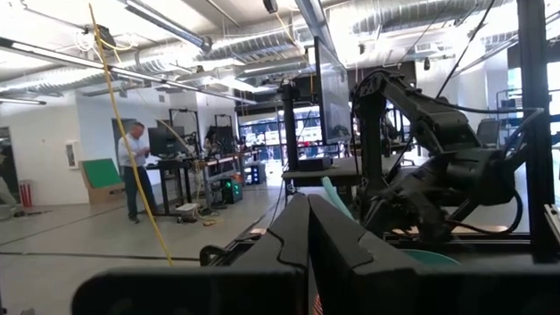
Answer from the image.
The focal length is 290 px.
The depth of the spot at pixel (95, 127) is 5.979 m.
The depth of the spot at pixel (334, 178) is 1.198 m.
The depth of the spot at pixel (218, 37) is 4.458 m.
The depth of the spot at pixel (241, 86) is 5.628 m.
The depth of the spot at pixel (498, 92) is 4.719 m.
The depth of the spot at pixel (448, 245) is 0.678 m.
